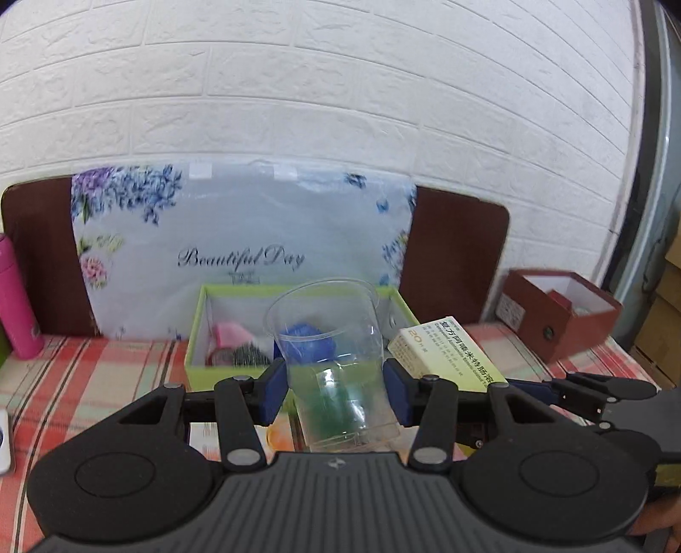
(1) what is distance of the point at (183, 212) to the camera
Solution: 35.5cm
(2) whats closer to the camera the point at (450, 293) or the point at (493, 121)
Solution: The point at (493, 121)
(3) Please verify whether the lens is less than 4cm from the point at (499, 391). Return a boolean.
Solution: False
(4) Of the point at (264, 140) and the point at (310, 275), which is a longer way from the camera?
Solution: The point at (310, 275)
